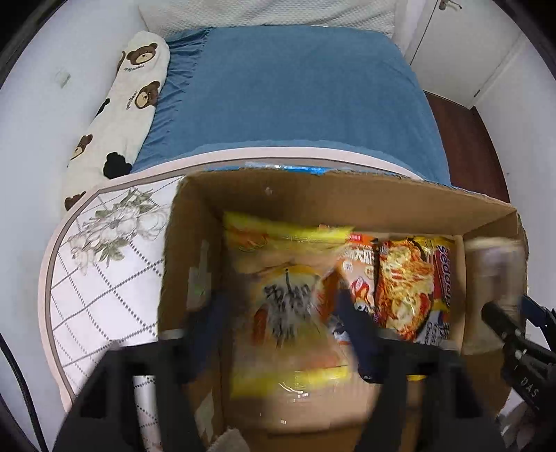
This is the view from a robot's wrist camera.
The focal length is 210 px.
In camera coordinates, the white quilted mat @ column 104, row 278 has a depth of 7.2 in.
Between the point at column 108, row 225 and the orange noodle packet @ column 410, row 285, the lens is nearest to the orange noodle packet @ column 410, row 285.
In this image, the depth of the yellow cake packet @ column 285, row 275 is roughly 6.9 in.
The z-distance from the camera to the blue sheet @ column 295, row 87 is 25.5 in.
